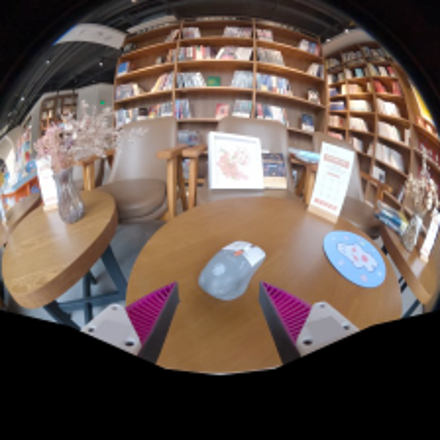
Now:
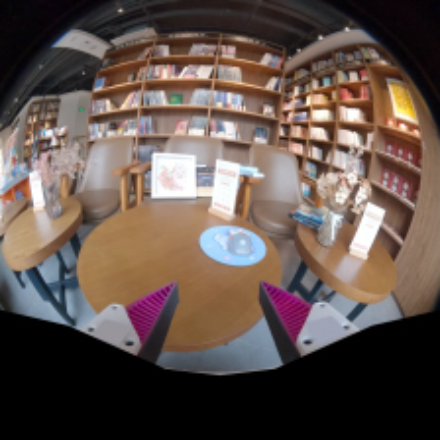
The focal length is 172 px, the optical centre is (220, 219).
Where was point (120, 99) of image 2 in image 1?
[149, 83]
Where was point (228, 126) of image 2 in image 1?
[275, 111]
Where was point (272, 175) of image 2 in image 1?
hidden
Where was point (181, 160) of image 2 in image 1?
[244, 143]
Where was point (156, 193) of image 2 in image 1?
[216, 183]
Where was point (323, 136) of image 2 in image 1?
[362, 127]
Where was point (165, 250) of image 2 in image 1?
[295, 278]
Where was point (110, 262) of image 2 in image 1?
[208, 318]
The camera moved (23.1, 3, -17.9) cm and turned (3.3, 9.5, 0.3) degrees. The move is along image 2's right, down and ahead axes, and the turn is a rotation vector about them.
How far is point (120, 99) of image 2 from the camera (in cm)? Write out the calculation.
Same point in image 1: (149, 83)
Lens distortion: too large to triangulate
Depth ≈ 161.6 cm
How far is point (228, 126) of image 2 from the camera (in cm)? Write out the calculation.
Same point in image 1: (275, 111)
Lens distortion: too large to triangulate
Depth ≈ 184.6 cm
